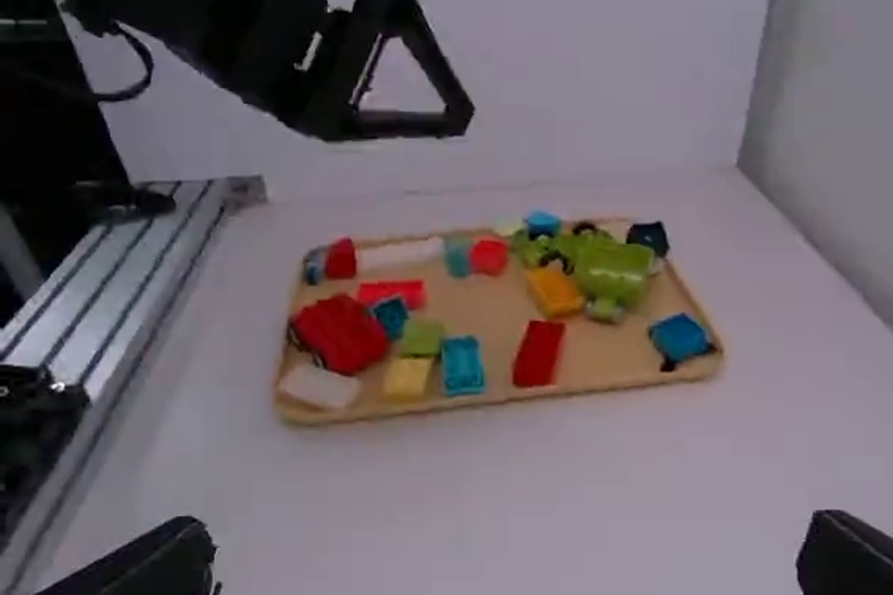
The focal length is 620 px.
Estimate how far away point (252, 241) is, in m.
0.713
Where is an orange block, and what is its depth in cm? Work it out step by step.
Location: (558, 298)
Edge pixels: (536, 298), (574, 283)
Size in the image = √((574 − 536)² + (298 − 283)²) = 41 px
Real size ≈ 3.9 cm
Distance = focal length × real size ÷ size in the image = 620 × 3.9 ÷ 41 = 59.0 cm
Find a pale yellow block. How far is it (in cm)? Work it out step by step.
Location: (407, 373)
Edge pixels: (384, 376), (428, 380)
Size in the image = √((428 − 384)² + (380 − 376)²) = 44 px
Real size ≈ 3.6 cm
Distance = focal length × real size ÷ size in the image = 620 × 3.6 ÷ 44 = 50.7 cm
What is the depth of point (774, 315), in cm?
57.8
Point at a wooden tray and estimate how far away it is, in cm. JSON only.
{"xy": [603, 358], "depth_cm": 53.2}
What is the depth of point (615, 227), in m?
0.699
